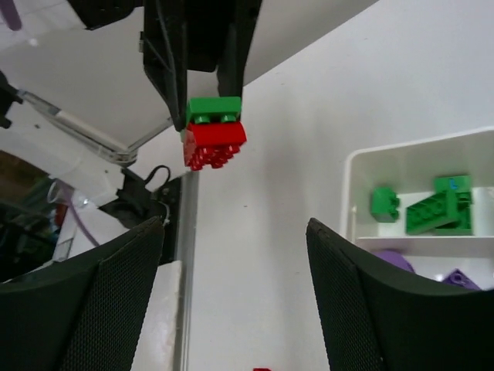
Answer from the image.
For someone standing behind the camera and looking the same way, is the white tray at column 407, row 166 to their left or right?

right

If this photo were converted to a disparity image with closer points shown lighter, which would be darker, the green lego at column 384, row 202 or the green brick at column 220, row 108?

the green lego

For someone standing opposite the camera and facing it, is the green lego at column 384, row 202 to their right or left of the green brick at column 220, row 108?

left

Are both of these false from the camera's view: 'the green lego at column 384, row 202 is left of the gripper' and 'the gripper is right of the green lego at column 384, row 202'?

yes

